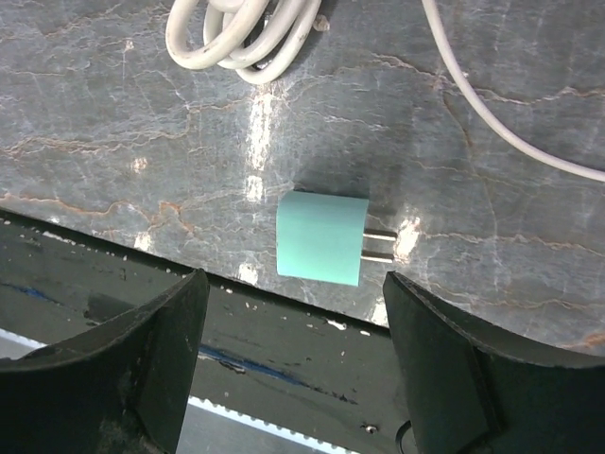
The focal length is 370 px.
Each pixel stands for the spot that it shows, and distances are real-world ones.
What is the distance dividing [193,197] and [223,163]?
0.101 feet

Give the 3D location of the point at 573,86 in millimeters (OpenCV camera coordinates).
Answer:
(110, -57, 147)

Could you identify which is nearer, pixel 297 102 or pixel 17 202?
pixel 297 102

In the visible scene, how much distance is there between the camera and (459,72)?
153 millimetres

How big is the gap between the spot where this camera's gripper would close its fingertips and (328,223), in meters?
0.036

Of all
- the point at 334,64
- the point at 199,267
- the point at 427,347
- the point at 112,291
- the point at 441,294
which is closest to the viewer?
the point at 427,347

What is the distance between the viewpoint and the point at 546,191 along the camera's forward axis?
0.167 meters

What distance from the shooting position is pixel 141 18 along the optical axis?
0.582 feet

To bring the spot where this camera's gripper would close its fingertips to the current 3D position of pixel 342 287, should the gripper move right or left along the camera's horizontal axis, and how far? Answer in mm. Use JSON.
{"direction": "right", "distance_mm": 27}

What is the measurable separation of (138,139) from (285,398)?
0.657 feet

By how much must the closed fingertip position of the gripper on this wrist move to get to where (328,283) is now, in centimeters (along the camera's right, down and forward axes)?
(1.8, 1.2, 7.0)

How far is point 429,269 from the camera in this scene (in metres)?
0.199

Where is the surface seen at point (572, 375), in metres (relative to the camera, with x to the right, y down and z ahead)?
(0.035, 0.019, 0.047)

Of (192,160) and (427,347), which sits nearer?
(427,347)

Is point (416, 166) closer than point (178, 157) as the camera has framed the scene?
Yes

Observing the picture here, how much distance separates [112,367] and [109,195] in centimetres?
18.4

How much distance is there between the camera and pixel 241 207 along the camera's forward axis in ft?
0.691

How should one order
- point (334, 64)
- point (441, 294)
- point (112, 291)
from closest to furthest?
point (334, 64)
point (441, 294)
point (112, 291)

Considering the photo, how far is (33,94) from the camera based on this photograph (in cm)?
21.1

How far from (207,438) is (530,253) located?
293 millimetres

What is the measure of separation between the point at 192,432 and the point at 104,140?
0.832 ft

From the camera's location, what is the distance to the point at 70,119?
0.213 metres

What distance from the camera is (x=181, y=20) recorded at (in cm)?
13.9

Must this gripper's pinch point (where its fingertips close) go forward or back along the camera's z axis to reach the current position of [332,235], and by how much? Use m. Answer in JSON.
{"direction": "forward", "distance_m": 0.024}

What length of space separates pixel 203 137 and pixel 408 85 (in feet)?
0.349

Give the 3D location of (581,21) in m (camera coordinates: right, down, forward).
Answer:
(0.106, -0.078, 0.138)

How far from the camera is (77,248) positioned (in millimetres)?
257
